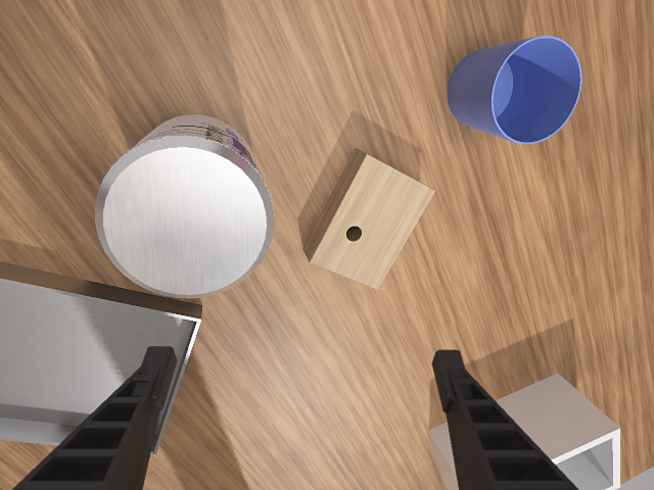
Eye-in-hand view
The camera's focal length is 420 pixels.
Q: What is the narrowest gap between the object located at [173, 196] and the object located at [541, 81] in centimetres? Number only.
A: 13.9
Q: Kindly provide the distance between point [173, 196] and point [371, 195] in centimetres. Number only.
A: 14.6
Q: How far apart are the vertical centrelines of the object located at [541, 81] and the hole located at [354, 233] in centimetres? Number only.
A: 13.6
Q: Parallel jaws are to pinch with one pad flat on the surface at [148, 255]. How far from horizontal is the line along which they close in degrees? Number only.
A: 90
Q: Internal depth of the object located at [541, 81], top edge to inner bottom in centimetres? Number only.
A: 5.8
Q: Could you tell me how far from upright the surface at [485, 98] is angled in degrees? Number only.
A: 2
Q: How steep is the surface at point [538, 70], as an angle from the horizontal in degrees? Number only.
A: 86
